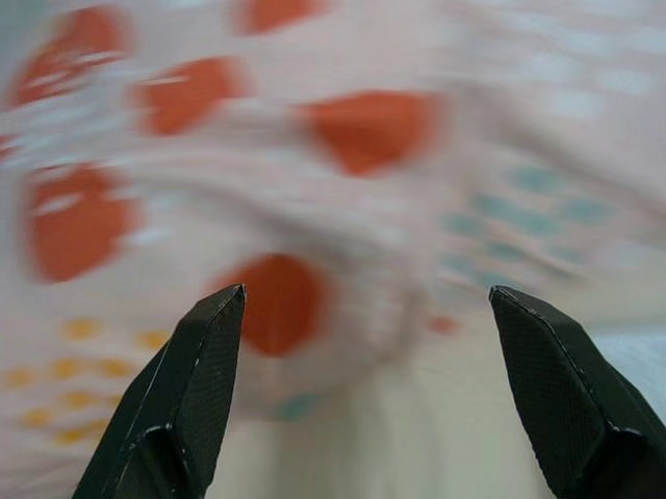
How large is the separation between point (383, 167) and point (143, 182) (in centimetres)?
12.1

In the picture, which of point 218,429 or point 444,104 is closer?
point 218,429

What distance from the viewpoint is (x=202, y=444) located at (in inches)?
2.97

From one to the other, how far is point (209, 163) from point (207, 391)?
0.151 m

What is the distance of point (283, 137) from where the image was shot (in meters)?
0.206

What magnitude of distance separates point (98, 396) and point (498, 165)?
24.3cm

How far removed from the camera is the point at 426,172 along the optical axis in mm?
204

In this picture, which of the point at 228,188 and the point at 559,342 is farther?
the point at 228,188

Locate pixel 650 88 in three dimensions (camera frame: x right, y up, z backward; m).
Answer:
(0.150, 0.073, -0.196)

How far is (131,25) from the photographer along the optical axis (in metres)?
0.258

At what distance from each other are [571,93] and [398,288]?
0.127 metres

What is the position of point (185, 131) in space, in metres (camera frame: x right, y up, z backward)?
(-0.075, 0.058, -0.213)

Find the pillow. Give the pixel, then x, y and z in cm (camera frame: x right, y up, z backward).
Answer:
(311,187), at (-1.0, 2.8, -20.4)

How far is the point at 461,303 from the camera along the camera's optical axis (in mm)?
248

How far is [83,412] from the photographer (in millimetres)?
232

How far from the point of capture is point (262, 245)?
0.683 ft

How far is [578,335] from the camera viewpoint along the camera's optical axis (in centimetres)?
8.1
